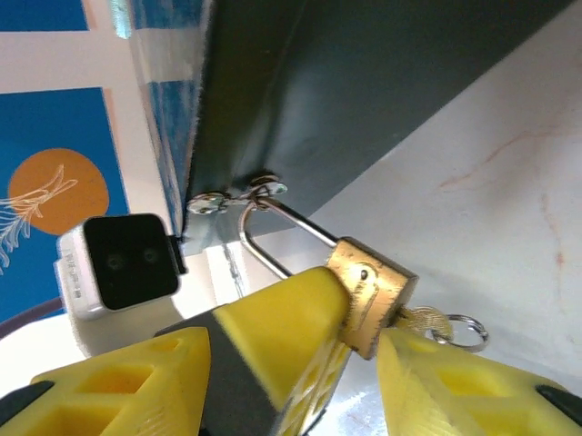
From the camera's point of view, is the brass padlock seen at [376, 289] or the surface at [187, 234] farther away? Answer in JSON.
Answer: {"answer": "surface at [187, 234]"}
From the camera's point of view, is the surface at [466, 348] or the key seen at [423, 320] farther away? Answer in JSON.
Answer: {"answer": "surface at [466, 348]"}
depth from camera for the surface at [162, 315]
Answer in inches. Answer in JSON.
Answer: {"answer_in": 6.7}
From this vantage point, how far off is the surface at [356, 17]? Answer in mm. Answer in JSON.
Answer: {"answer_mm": 68}
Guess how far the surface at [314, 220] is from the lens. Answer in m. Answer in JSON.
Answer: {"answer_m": 0.233}
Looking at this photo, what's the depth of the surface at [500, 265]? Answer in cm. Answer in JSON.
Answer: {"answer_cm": 11.3}
